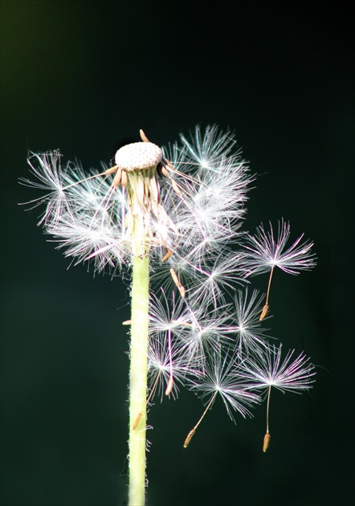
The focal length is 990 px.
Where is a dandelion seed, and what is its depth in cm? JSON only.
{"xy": [279, 373], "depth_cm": 17.7}
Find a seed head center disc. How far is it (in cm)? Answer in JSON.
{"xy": [138, 156], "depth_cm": 15.7}
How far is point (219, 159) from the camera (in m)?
0.18
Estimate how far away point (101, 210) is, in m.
0.17
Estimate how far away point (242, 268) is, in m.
0.17
